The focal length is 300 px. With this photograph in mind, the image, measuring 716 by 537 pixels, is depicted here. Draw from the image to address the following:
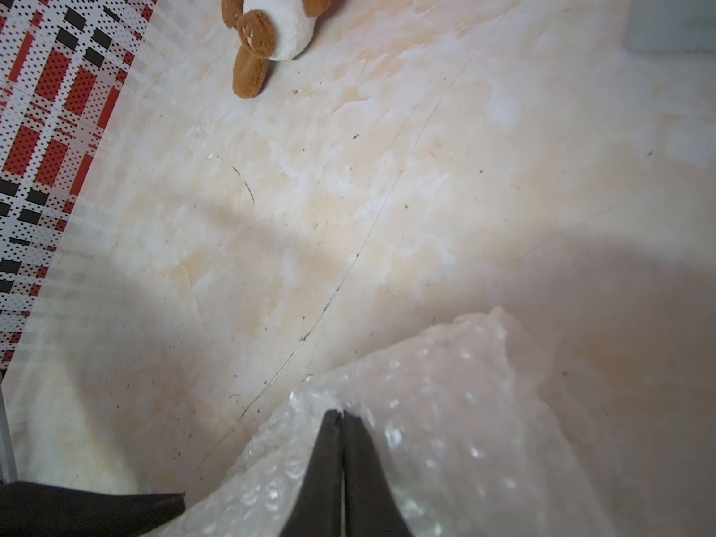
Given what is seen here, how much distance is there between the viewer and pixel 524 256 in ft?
0.41

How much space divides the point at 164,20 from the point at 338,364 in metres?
0.54

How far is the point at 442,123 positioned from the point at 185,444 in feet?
0.80

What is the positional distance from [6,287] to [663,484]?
2.433ft

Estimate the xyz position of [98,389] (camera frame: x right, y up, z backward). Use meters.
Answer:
(-0.250, -0.108, -0.272)

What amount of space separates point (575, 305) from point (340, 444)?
95 mm

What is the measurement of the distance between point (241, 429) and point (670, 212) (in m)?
0.21

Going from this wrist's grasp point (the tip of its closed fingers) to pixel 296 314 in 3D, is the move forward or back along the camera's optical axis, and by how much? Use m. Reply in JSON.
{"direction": "forward", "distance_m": 0.079}

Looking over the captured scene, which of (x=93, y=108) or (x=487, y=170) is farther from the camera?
(x=93, y=108)

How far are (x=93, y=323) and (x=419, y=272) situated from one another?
1.192 feet

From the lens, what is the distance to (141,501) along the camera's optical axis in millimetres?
156

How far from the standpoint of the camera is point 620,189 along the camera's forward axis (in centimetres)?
11.5

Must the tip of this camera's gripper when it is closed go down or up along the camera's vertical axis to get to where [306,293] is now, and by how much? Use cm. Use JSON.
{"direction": "up", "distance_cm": 3.6}

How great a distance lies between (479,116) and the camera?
5.83 inches

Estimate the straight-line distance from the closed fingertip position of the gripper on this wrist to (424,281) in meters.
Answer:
0.07

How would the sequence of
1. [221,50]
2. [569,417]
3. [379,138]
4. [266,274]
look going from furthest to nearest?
1. [221,50]
2. [266,274]
3. [379,138]
4. [569,417]

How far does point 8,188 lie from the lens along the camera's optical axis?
1.368 ft

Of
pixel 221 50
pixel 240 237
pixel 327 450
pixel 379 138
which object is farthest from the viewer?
pixel 221 50

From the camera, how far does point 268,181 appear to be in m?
0.22

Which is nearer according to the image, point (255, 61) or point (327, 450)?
point (327, 450)

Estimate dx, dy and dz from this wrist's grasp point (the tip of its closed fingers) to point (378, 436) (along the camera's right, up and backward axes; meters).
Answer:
(0.012, -0.004, -0.008)

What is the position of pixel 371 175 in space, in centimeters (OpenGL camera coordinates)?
(0.7, 4.9, -17.2)

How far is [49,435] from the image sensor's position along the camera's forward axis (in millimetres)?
302

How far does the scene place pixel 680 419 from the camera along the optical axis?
96 millimetres

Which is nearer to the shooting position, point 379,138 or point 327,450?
point 327,450

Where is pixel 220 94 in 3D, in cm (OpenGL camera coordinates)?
(-13.5, 15.9, -28.3)

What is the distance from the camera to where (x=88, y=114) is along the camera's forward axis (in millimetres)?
468
